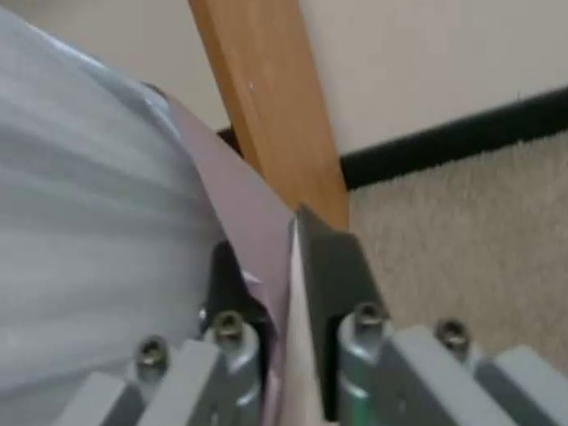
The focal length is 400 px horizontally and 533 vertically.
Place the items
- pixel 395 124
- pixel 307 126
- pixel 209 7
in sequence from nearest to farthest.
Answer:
pixel 209 7 < pixel 307 126 < pixel 395 124

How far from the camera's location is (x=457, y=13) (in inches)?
23.93

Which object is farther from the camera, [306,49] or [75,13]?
[306,49]

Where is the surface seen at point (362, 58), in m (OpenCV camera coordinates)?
(0.123, -0.186, 0.649)

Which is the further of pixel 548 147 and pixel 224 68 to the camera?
pixel 548 147

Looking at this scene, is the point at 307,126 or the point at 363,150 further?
the point at 363,150

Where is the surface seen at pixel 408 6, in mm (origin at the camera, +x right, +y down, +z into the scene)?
(184, -232, 607)

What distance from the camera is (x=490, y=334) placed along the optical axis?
18.88 inches

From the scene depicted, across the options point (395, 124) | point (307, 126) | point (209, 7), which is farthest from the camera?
point (395, 124)

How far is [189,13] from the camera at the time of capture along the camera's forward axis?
0.296 metres

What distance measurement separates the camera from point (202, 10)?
29.5 centimetres

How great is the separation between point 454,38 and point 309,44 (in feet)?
0.718

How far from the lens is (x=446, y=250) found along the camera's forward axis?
583mm

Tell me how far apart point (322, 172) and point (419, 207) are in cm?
18.6

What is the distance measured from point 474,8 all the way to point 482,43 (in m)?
0.044

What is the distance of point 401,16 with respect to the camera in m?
0.614

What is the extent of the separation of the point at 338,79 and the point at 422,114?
5.82 inches

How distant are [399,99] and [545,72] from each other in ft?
0.693

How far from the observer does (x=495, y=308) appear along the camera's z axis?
0.500 meters

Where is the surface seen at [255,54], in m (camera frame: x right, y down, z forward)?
(-0.028, -0.114, 0.379)

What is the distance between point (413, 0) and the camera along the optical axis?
60.4 cm

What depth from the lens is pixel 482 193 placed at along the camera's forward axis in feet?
2.085

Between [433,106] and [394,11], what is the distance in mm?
140
